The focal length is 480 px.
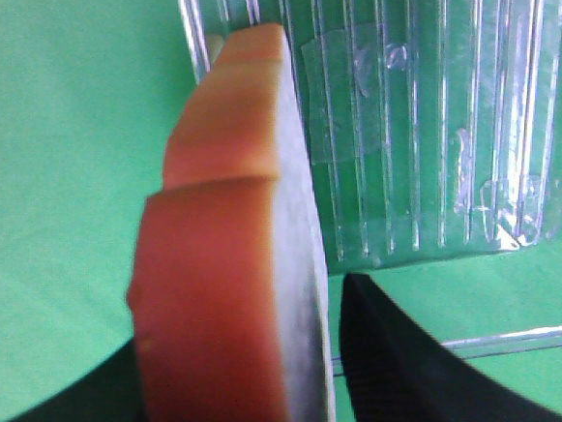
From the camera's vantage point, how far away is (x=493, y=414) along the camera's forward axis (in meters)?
0.065

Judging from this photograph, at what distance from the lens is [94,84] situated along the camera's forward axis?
0.565 feet

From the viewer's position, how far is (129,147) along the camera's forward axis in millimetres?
184

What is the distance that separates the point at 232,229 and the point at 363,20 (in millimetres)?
129

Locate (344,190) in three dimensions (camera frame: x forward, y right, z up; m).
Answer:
(0.198, 0.027, 0.009)

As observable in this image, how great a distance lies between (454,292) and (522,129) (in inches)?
2.90

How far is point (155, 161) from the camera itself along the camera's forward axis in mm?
188

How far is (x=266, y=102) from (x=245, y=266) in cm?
4.3

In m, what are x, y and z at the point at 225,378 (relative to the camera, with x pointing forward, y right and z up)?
(0.063, -0.007, -0.022)

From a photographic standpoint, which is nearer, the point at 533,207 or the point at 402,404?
the point at 402,404

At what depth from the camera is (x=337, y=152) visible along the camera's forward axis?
19.0 centimetres

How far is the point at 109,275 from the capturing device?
0.694 feet

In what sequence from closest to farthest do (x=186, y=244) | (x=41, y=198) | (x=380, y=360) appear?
(x=186, y=244) < (x=380, y=360) < (x=41, y=198)

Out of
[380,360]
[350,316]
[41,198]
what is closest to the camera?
[380,360]

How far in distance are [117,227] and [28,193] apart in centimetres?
3.7

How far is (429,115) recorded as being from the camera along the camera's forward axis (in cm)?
18.5

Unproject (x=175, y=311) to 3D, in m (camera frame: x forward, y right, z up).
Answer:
(0.063, -0.014, -0.013)

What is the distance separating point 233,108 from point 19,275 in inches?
6.46

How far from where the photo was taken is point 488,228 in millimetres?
211

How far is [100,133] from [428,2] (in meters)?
0.129

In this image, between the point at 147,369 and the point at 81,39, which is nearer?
the point at 147,369

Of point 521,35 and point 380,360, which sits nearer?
point 380,360

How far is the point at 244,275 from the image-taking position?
6.3cm
